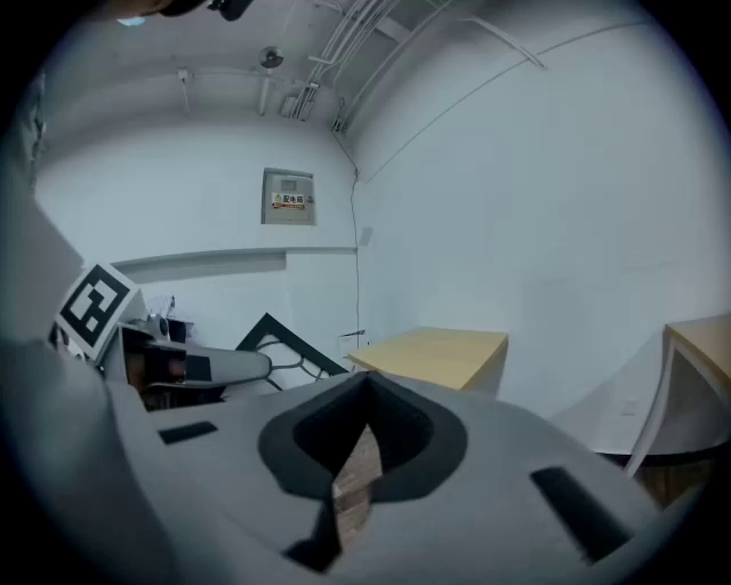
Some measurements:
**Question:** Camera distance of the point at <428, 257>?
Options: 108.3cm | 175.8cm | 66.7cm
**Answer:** 108.3cm

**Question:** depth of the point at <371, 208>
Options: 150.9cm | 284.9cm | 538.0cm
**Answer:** 150.9cm

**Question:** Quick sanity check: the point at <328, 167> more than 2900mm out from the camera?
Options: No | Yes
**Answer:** No

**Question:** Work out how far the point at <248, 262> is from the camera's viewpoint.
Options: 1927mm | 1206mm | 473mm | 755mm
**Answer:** 1206mm

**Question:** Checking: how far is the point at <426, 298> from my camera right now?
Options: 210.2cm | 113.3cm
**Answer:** 113.3cm

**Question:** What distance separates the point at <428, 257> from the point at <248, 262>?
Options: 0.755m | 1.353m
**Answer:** 1.353m

